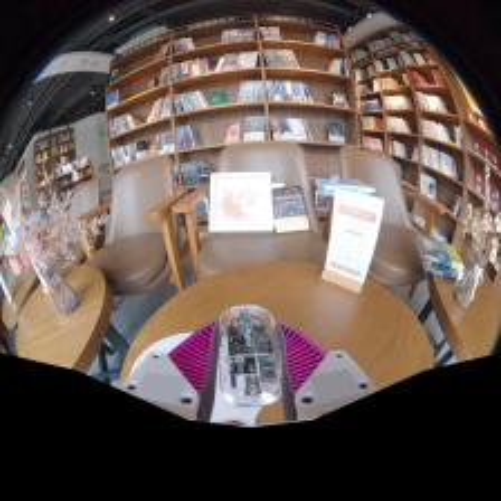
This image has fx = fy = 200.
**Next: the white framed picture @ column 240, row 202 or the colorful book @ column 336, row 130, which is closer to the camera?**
The white framed picture.

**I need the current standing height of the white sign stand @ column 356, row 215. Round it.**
~21 centimetres.

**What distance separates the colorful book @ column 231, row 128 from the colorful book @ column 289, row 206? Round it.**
~139 centimetres.

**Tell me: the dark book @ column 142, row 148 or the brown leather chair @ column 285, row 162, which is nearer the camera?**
The brown leather chair.

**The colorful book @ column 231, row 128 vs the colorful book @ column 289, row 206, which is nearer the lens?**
The colorful book @ column 289, row 206.

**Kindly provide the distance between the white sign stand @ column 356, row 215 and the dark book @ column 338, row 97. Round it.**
~184 centimetres.

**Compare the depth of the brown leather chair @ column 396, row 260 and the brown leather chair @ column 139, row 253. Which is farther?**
The brown leather chair @ column 139, row 253.

